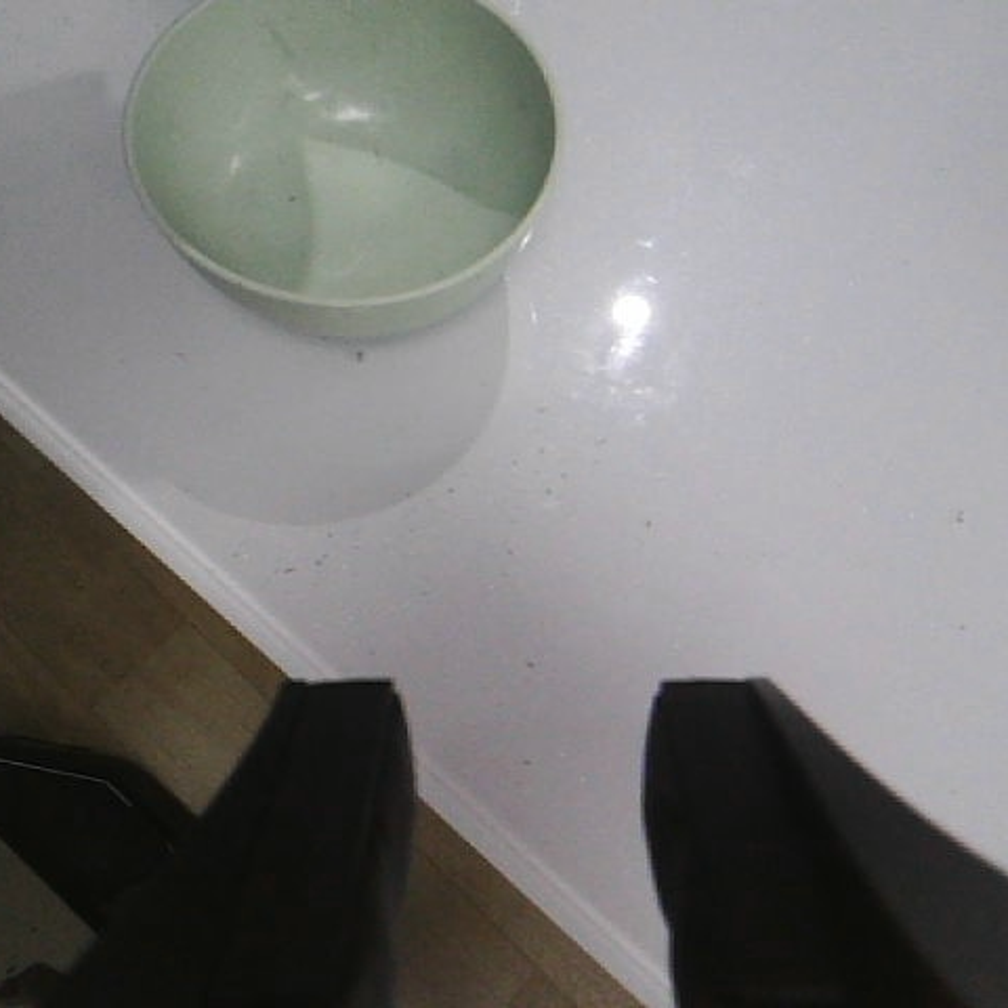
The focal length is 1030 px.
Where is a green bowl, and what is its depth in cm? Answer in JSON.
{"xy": [339, 156], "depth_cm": 37.3}
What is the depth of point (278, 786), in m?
0.092
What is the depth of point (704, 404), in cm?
36.0
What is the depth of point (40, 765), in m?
0.948
